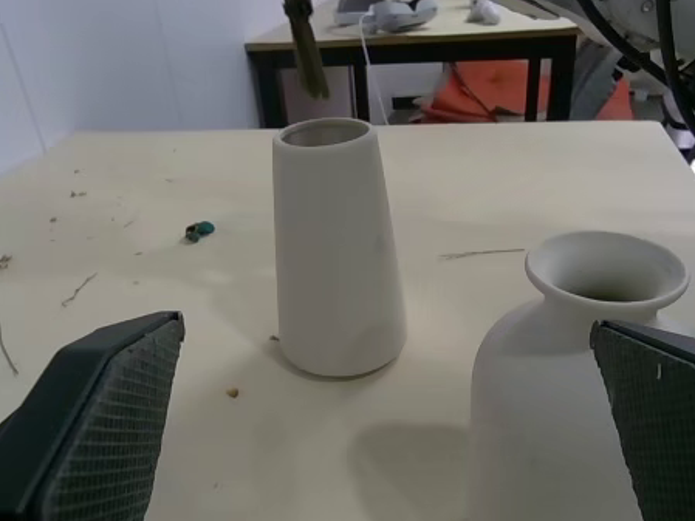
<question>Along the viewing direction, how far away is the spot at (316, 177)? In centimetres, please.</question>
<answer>30.1</answer>
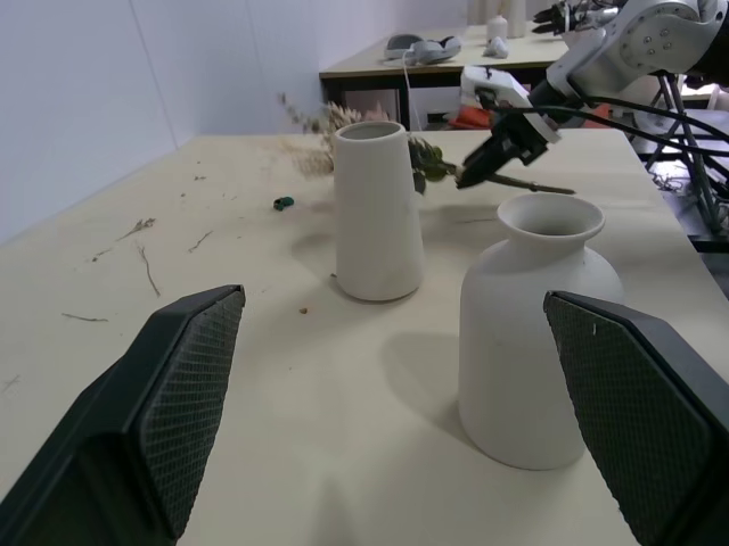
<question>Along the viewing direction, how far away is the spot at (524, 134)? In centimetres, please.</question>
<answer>42.3</answer>
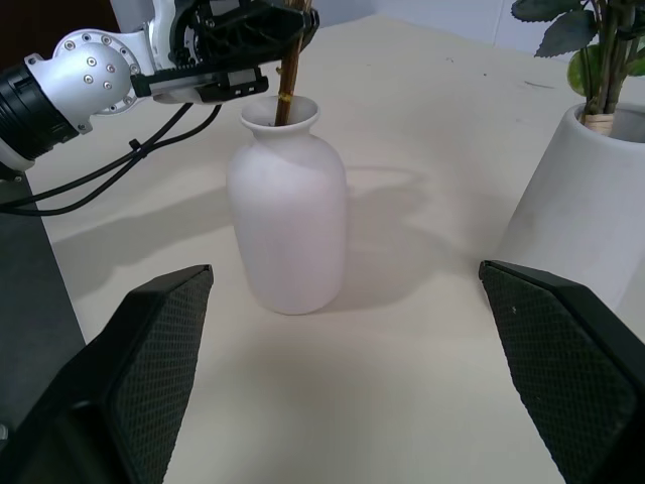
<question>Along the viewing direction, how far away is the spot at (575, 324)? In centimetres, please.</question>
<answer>6.6</answer>
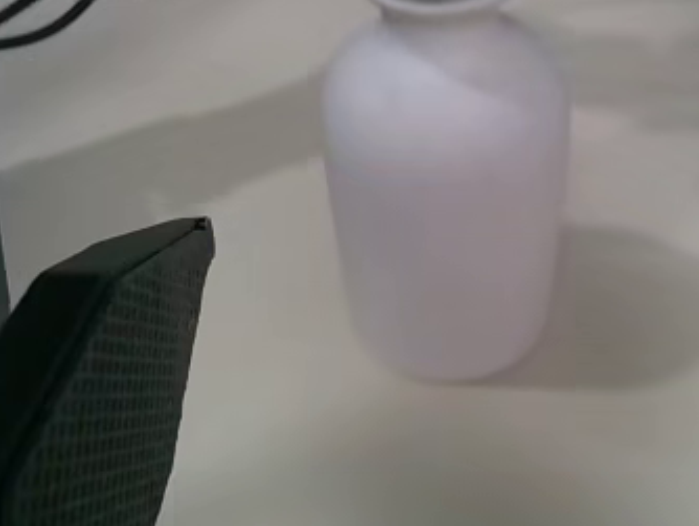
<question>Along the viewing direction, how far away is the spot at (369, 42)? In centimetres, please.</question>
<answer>22.5</answer>
